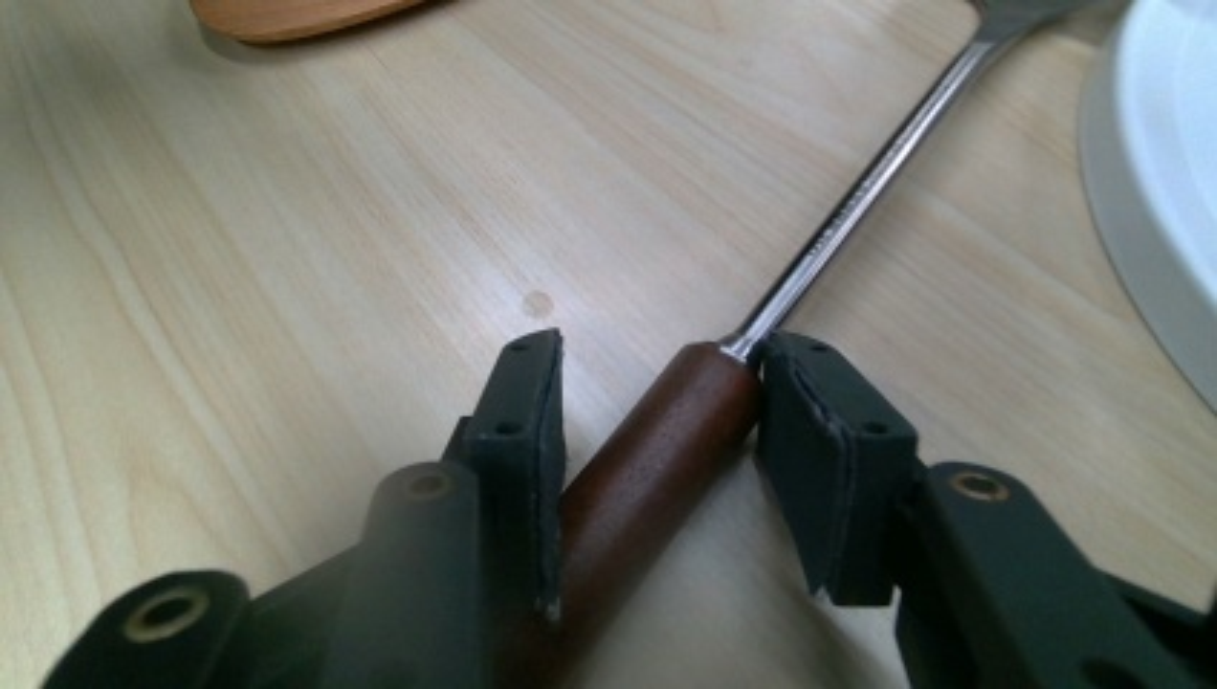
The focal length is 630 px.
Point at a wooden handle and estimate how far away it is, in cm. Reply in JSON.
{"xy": [644, 480], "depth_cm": 8.2}
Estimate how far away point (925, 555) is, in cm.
6.4
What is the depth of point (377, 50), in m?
0.169
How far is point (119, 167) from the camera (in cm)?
15.6
